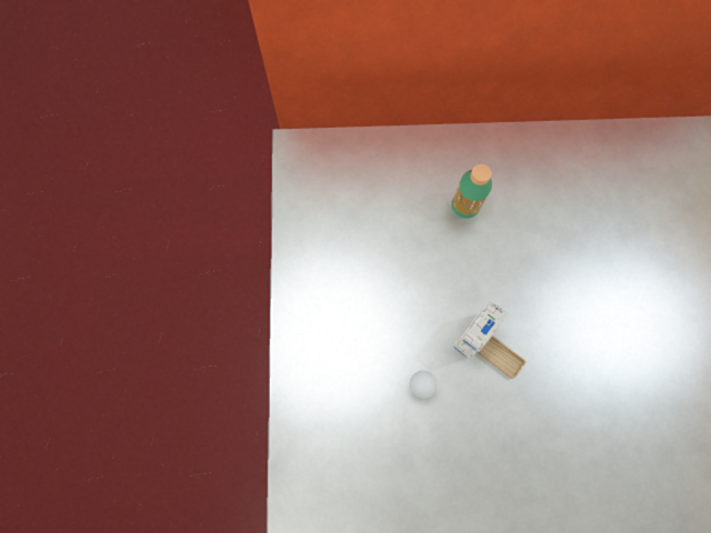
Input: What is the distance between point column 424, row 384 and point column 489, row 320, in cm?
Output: 13.7 centimeters
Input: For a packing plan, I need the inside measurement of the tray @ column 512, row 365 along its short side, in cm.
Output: 3.1 centimeters
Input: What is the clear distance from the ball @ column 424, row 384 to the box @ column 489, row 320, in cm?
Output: 6.0 centimeters
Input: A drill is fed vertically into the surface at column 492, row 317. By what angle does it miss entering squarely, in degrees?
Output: 0°
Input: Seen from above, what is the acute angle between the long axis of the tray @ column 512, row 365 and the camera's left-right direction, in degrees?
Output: 39°
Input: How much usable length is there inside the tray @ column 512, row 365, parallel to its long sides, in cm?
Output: 6.3 centimeters
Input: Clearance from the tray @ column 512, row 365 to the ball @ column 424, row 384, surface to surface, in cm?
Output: 8.7 centimeters
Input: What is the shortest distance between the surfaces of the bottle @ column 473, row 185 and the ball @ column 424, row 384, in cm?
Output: 28.0 centimeters
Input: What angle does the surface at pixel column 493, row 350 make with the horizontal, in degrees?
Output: 0°
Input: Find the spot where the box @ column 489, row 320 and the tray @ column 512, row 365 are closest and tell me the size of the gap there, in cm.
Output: 0.6 centimeters
